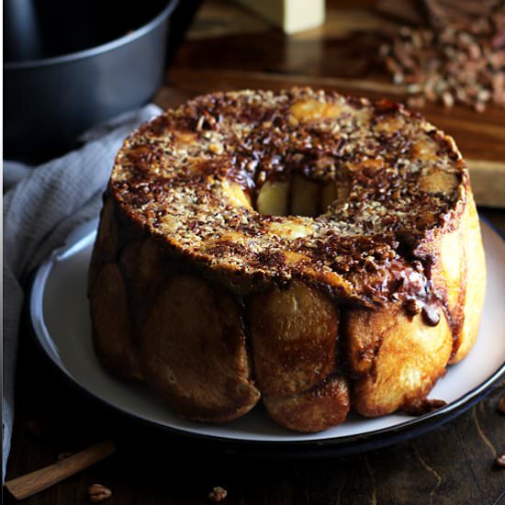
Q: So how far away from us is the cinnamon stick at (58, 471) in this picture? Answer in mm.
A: 831 mm
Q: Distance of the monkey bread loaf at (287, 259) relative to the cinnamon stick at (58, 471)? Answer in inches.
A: 7.2 in
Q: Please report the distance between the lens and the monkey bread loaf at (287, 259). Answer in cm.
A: 79.9 cm
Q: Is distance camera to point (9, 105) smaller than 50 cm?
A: no
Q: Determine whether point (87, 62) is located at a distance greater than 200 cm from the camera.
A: no
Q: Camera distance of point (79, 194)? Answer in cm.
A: 103.6 cm
